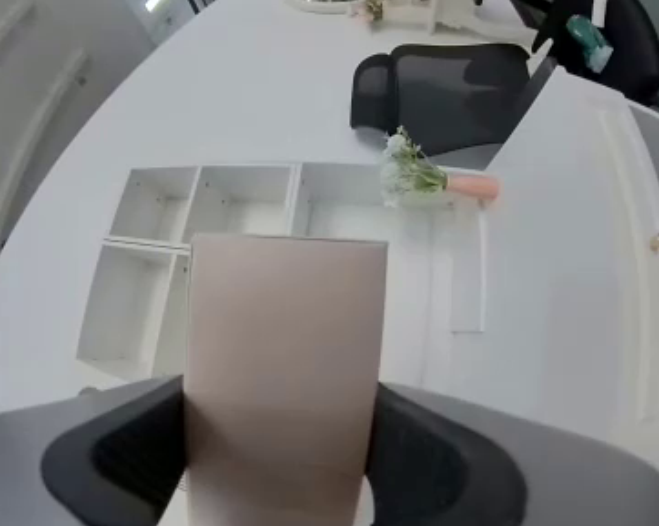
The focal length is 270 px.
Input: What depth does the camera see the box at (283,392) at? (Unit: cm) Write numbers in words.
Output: Eight centimetres
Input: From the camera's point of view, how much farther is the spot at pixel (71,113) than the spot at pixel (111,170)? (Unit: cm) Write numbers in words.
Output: One hundred eighty-four centimetres
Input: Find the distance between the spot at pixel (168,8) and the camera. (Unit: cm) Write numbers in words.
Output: Three hundred fifty-eight centimetres
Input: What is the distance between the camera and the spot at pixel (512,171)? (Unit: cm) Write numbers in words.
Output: Fifty-nine centimetres
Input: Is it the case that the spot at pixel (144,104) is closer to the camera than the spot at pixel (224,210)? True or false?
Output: False
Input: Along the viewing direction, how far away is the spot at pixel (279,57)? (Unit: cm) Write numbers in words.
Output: One hundred twenty-three centimetres
